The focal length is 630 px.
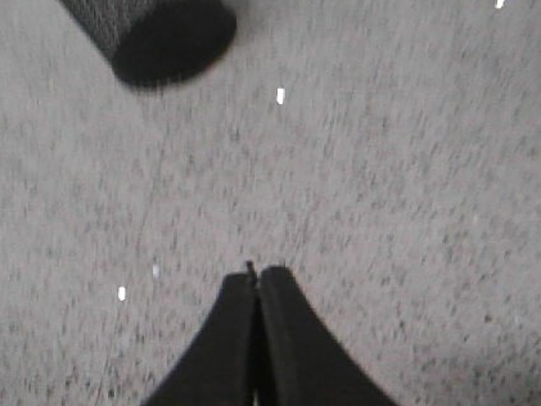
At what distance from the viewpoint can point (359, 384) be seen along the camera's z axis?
0.08 meters

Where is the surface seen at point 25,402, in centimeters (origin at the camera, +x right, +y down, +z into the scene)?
(-10.5, 8.5, 27.7)

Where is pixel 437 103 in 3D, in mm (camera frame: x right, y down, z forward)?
(77, -46, 289)

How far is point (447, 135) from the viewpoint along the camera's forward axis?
27.7cm

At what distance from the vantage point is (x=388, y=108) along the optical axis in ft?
0.97

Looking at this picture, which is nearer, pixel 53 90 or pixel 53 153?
pixel 53 153

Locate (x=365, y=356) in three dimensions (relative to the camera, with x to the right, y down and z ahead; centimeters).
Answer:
(3.5, 5.6, 23.9)

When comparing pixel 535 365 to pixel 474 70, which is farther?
pixel 474 70

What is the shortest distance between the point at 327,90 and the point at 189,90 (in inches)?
3.26

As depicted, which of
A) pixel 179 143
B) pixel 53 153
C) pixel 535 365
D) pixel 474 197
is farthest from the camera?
pixel 53 153

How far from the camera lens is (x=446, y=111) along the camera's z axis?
0.28 metres

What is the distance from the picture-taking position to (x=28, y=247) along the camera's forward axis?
1.070 ft

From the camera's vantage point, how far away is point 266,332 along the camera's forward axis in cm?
9.3

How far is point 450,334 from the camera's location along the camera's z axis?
0.763ft

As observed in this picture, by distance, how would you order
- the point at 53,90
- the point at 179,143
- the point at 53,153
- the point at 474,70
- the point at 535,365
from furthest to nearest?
the point at 53,90 → the point at 53,153 → the point at 179,143 → the point at 474,70 → the point at 535,365

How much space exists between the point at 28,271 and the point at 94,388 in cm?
7.9

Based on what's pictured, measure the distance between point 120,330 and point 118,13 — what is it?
15.6cm

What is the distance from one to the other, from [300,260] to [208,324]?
0.580 ft

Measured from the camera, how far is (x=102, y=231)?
1.033 ft

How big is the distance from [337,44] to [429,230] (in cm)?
12.4

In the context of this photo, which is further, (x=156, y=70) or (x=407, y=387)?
(x=156, y=70)

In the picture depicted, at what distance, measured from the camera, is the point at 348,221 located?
0.27 meters

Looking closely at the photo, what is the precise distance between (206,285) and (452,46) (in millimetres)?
164
